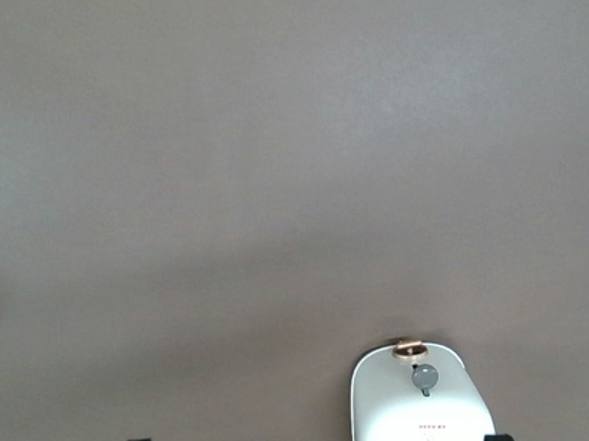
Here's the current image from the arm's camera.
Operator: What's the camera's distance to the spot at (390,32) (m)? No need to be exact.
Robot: 0.59 m
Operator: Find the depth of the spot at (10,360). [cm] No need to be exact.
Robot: 68 cm
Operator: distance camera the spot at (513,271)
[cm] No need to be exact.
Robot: 62 cm
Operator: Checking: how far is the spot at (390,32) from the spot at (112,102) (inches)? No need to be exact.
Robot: 12 in
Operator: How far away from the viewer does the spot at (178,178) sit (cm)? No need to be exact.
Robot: 64 cm
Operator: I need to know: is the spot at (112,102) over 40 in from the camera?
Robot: no
